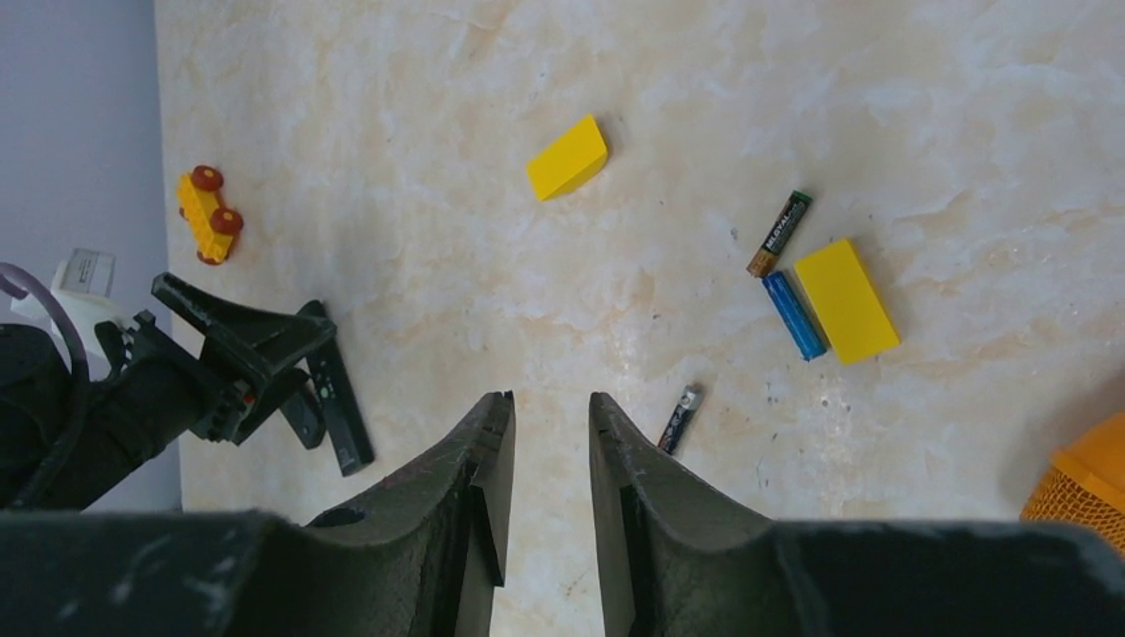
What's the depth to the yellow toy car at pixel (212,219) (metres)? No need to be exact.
Roughly 0.58 metres

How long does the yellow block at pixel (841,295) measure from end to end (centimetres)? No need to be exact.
Roughly 5 centimetres

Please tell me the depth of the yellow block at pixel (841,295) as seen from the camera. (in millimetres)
Roughly 244 millimetres

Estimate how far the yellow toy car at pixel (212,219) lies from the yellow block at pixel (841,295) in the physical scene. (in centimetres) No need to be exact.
Roughly 58 centimetres

